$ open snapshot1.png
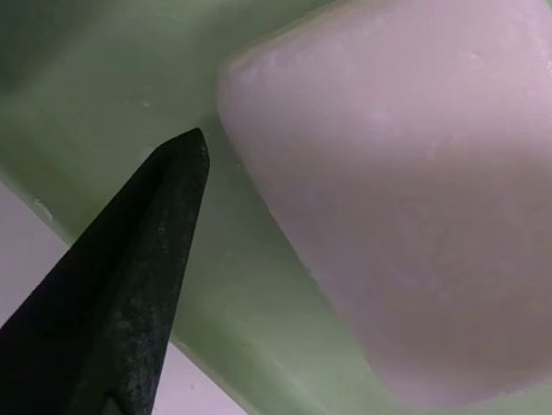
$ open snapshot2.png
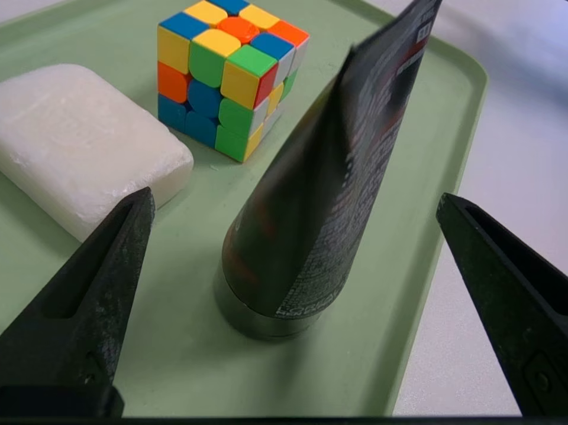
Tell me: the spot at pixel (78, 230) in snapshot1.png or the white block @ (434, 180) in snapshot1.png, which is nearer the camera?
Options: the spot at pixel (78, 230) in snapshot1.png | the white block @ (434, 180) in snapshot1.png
the white block @ (434, 180) in snapshot1.png
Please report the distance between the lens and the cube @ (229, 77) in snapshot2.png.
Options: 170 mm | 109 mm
170 mm
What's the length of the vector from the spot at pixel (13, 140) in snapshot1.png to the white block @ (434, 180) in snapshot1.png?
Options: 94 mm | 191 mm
94 mm
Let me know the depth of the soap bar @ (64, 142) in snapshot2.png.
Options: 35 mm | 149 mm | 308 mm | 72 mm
149 mm
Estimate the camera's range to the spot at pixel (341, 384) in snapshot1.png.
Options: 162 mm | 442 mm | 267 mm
162 mm
